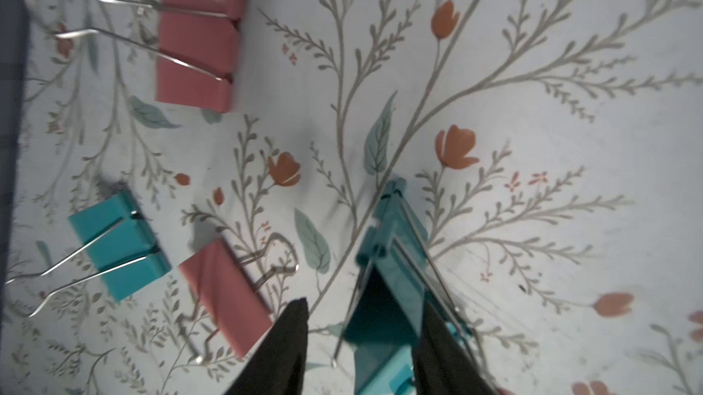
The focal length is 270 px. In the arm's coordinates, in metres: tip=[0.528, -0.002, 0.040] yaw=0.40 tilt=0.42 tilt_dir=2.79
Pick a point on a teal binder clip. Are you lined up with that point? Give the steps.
Teal binder clip: at (114, 232)
Going straight down, the gripper lands at: (382, 270)
Gap right in the picture ≈ -0.147 m
Gap up in the picture ≈ 0.002 m
Picture right, in the arm's axes = (cos(yaw), sin(yaw)) = (cos(0.40), sin(0.40)) = (0.921, 0.389)
Picture up, in the arm's axes = (-sin(yaw), cos(yaw)) = (-0.389, 0.921)
Move = gap right · picture right + gap up · picture up = -0.147 · (0.921, 0.389) + 0.002 · (-0.389, 0.921) = (-0.136, -0.055) m
Goal = tip + move = (0.528, -0.002) + (-0.136, -0.055) = (0.392, -0.057) m
Distance to move = √((-0.136)² + (-0.055)²) = 0.147 m
Lined up (within 0.02 m)? 0.147 ≥ 0.02, so no
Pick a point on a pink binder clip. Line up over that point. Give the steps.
Pink binder clip: at (225, 291)
Going straight down, the gripper lands at: (382, 270)
Gap right in the picture ≈ -0.074 m
Gap up in the picture ≈ -0.016 m
Picture right, in the arm's axes = (cos(yaw), sin(yaw)) = (cos(0.40), sin(0.40)) = (0.921, 0.389)
Picture up, in the arm's axes = (-sin(yaw), cos(yaw)) = (-0.389, 0.921)
Move = gap right · picture right + gap up · picture up = -0.074 · (0.921, 0.389) + (-0.016) · (-0.389, 0.921) = (-0.062, -0.044) m
Goal = tip + move = (0.528, -0.002) + (-0.062, -0.044) = (0.466, -0.046) m
Distance to move = √((-0.062)² + (-0.044)²) = 0.076 m
Lined up to begin with (within 0.02 m)? 0.076 ≥ 0.02, so no
